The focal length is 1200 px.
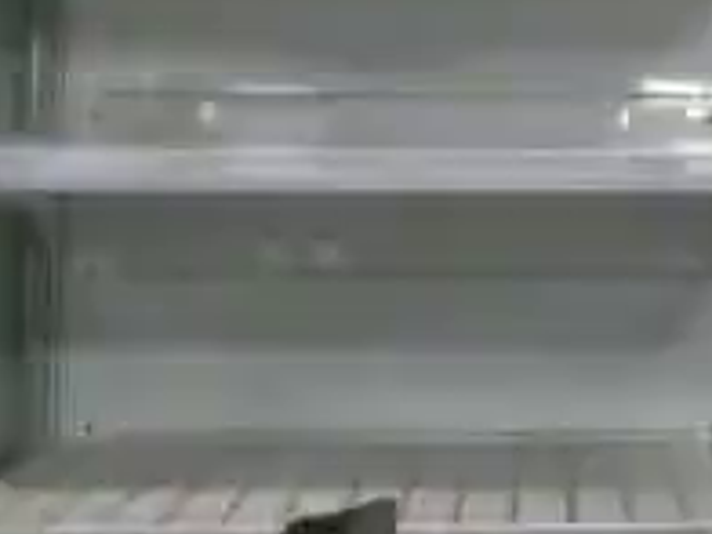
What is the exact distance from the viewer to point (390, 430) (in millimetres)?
1556

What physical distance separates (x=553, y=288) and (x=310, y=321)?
313 millimetres

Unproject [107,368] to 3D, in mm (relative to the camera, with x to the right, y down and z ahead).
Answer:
(-304, 127, 1604)

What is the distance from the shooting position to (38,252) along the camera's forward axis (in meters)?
1.591

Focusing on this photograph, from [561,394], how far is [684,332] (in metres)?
0.178

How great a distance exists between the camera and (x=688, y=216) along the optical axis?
1.495 meters

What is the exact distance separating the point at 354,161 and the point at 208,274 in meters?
0.465

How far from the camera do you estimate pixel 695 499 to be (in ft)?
4.009

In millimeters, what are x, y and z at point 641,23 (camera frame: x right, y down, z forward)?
(378, -323, 1542)

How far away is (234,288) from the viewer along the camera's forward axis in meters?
1.579

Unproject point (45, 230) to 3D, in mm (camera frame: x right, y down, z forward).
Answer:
(-377, -47, 1594)

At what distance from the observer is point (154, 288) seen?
5.223ft

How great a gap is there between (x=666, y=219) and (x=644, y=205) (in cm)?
3.4

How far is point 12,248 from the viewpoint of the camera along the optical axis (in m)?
1.564

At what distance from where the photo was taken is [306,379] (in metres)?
1.574

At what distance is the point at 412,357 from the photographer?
5.101ft

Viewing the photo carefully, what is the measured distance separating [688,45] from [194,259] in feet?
2.292
